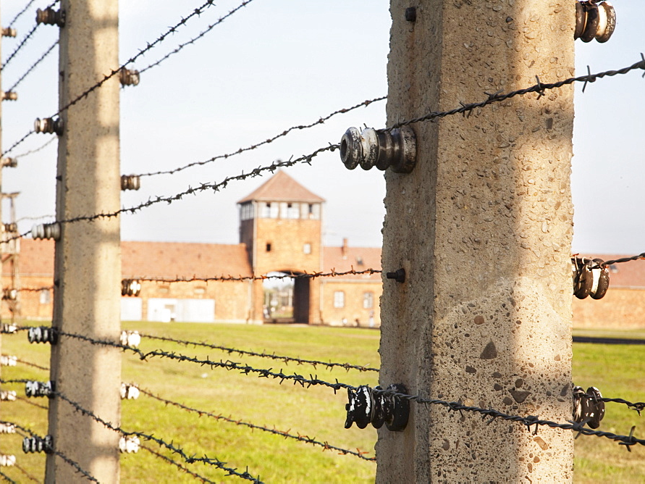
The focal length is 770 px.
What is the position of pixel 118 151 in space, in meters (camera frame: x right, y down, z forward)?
(-0.91, -0.41, 3.42)

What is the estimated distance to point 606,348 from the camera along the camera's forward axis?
2557cm

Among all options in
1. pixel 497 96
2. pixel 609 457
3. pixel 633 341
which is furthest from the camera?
pixel 633 341

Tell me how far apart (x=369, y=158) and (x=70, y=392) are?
2242mm

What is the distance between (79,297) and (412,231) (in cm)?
219

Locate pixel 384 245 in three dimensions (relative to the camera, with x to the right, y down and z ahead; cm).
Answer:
(14, 1, 172)

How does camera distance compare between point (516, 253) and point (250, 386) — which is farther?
point (250, 386)

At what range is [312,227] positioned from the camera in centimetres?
4391

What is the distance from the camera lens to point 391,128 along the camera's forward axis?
1.64 m

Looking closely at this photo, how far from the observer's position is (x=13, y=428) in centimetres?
536

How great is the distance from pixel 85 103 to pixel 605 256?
4910cm

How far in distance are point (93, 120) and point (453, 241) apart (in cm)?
234

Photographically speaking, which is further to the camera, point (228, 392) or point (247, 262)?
point (247, 262)

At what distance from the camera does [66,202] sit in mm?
3353

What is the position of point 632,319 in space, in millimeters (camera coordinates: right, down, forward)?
(19300, 4848, 47702)

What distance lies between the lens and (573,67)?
1536mm

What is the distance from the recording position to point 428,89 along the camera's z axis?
5.07 ft

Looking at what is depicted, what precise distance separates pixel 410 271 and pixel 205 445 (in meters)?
8.19

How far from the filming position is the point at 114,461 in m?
3.33

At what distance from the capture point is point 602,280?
161 cm

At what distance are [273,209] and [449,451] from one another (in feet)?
140

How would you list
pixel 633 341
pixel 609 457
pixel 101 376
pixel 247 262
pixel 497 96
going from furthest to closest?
pixel 247 262 → pixel 633 341 → pixel 609 457 → pixel 101 376 → pixel 497 96

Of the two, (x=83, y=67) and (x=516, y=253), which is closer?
(x=516, y=253)
